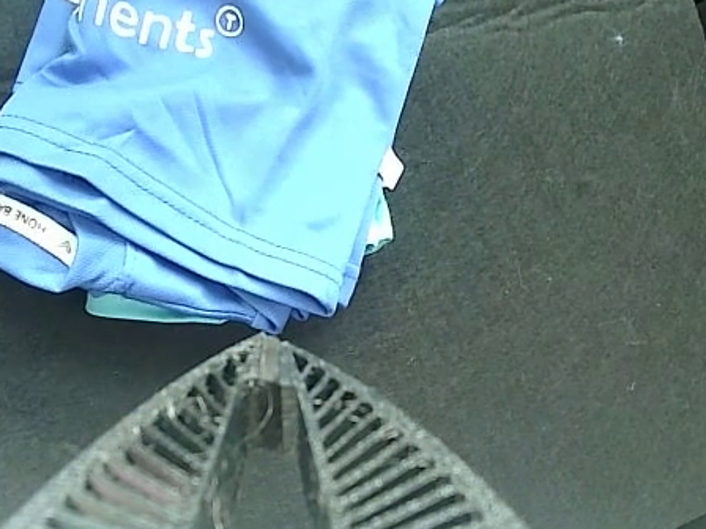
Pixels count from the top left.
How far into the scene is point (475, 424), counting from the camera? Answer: 38.5 centimeters
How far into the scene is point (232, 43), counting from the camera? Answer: 30.5 centimeters
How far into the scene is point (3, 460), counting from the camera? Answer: 28.8 centimeters
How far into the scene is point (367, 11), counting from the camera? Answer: 32.1 centimeters
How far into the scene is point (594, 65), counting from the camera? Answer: 43.9 centimeters
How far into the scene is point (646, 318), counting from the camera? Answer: 43.8 centimeters
